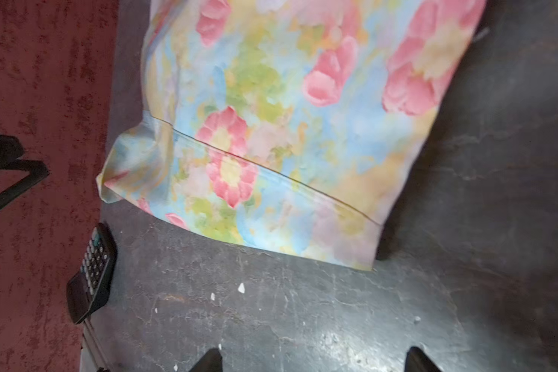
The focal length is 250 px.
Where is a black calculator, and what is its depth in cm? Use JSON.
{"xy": [87, 287], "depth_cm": 47.7}
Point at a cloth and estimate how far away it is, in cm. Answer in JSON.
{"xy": [292, 93], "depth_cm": 15.7}
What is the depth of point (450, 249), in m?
0.12
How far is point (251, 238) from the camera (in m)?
0.18
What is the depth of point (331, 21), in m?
0.14
